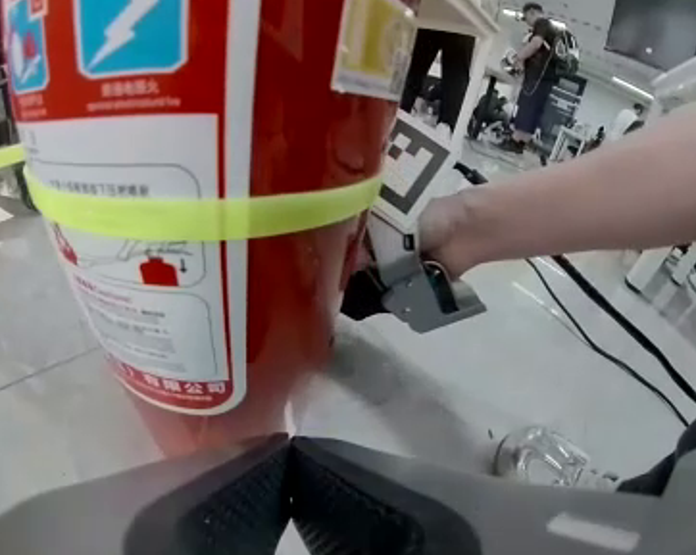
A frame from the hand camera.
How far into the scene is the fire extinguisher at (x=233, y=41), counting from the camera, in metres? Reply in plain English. Looking through the camera, the fire extinguisher at (x=233, y=41) is about 0.040 m away.
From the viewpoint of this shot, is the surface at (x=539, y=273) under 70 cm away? yes
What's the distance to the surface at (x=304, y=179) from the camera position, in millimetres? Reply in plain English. In this image, the depth of the surface at (x=304, y=179) is roughly 65 mm.
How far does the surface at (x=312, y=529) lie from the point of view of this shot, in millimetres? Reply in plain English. The z-distance from the camera to the surface at (x=312, y=529) is 86 mm.
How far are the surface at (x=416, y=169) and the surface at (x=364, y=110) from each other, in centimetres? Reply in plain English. The surface at (x=416, y=169) and the surface at (x=364, y=110) sit about 12.5 cm from each other.
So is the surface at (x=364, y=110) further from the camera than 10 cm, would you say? no
